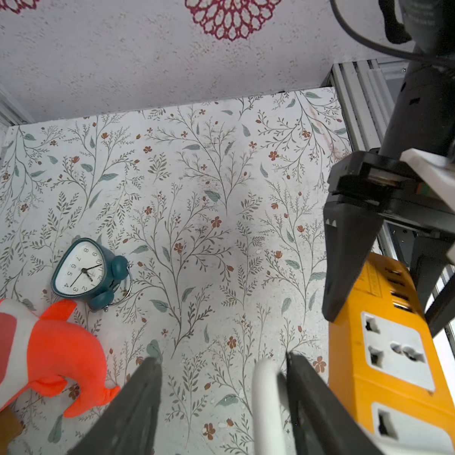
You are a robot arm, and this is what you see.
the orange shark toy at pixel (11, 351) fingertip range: 14 inches.
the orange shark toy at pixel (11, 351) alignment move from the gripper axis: 10 inches left and 7 inches down.
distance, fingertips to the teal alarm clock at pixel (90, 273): 14 inches.
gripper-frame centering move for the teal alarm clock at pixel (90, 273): 8 inches left and 6 inches down.
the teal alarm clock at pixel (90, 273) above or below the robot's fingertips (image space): Above.
